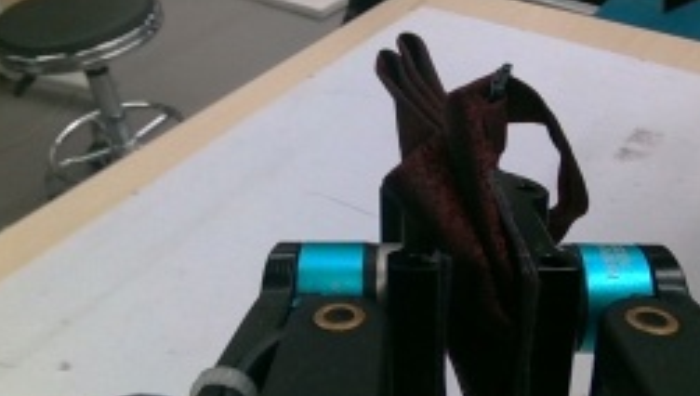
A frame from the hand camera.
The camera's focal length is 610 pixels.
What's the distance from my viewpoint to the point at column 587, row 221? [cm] 40.2
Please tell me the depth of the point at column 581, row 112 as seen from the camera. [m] 0.501
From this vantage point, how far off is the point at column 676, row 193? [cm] 41.6
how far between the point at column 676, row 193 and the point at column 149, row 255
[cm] 36.8
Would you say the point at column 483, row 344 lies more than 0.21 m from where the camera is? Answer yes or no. no
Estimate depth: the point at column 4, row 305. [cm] 38.8
